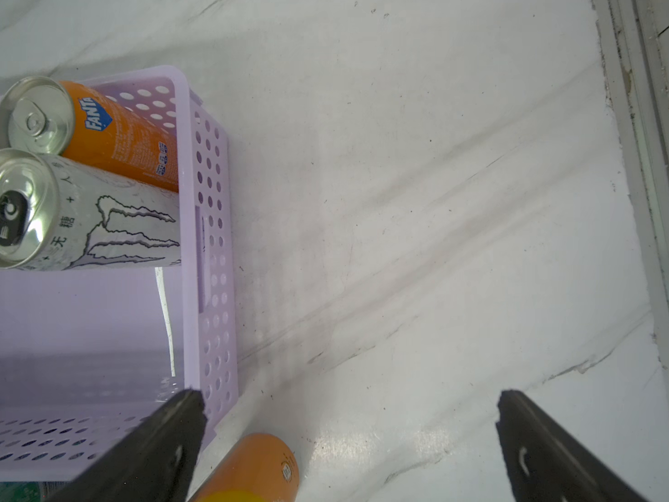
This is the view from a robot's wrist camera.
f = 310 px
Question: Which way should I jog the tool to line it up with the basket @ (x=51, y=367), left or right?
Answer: left

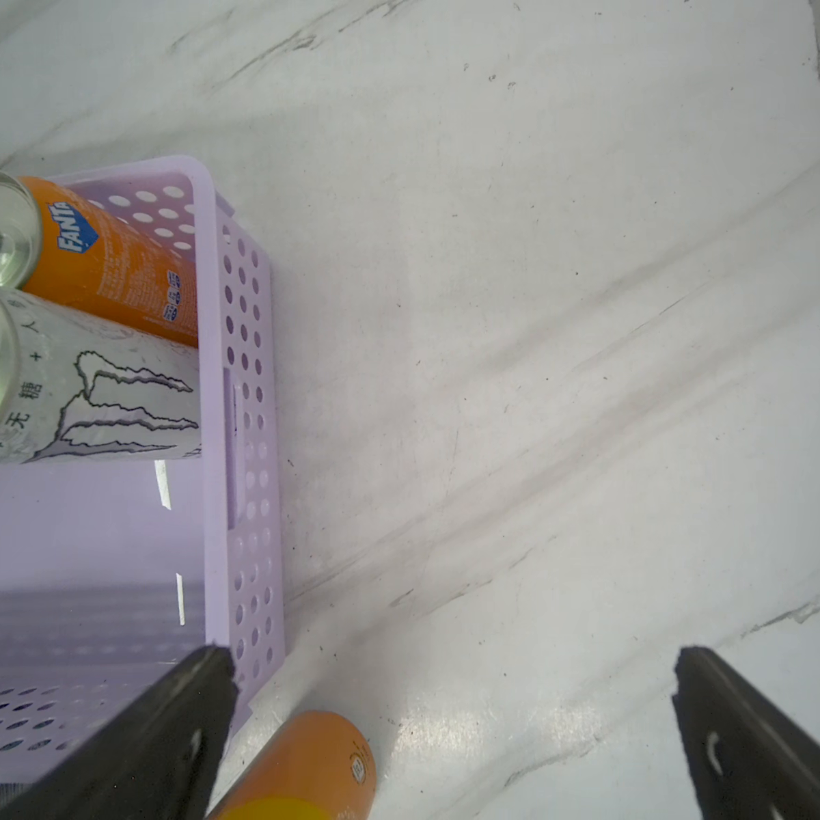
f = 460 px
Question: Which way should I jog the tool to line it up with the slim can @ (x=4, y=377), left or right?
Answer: left

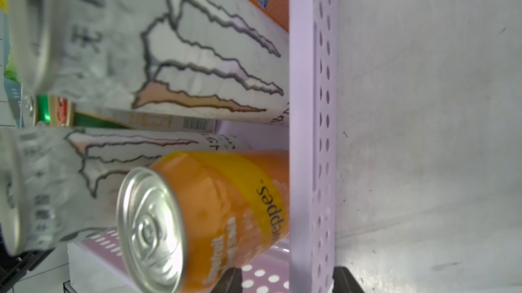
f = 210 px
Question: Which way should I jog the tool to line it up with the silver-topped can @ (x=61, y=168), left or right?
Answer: left

